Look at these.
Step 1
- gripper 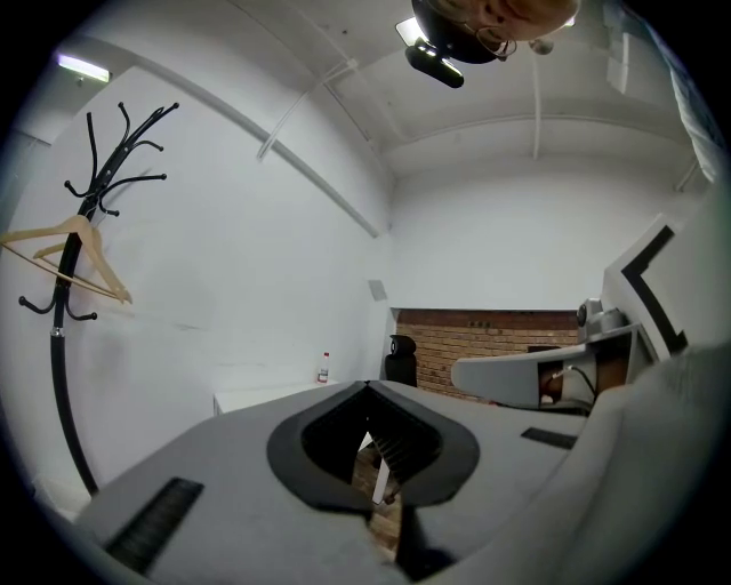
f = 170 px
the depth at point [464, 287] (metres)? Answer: 1.36 meters
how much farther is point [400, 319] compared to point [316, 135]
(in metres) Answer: 0.74 meters
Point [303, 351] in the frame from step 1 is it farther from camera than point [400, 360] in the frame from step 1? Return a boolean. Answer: false
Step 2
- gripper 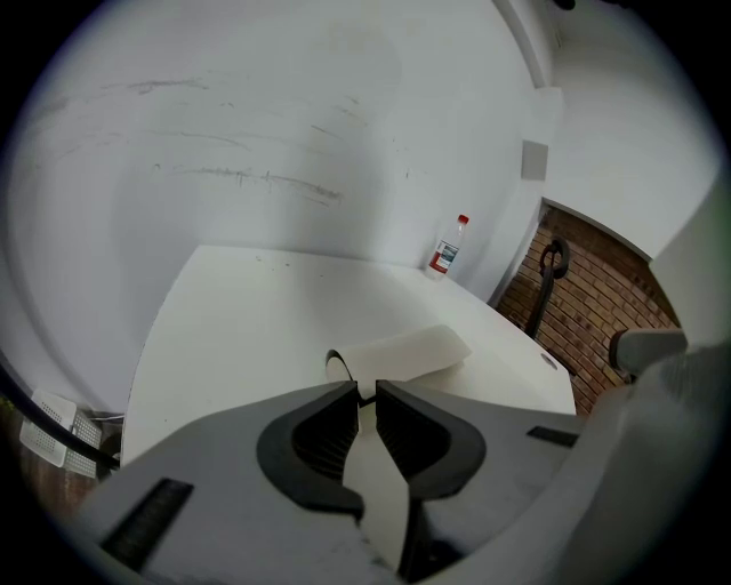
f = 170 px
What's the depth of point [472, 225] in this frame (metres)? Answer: 0.70 meters
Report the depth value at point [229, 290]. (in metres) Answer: 0.19 meters
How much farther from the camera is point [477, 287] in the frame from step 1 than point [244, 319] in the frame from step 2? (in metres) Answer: 1.14 meters
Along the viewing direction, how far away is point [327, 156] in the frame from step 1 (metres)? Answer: 1.15 meters
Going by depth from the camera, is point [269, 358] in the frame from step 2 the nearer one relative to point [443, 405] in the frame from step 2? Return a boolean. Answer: false
